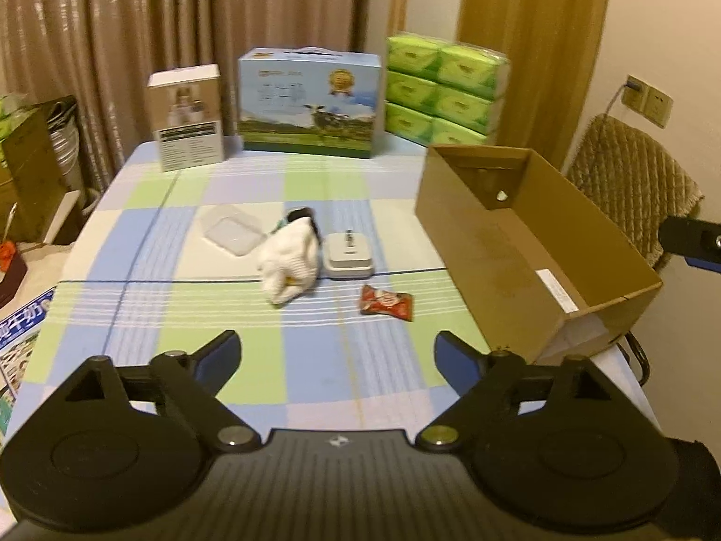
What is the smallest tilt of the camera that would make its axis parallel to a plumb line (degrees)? approx. 45°
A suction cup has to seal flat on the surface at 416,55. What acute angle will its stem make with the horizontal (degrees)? approx. 3°
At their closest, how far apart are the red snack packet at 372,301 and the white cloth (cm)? approx. 6 cm
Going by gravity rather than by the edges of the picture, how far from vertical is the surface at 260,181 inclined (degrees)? approx. 90°
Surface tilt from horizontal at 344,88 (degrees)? approx. 88°
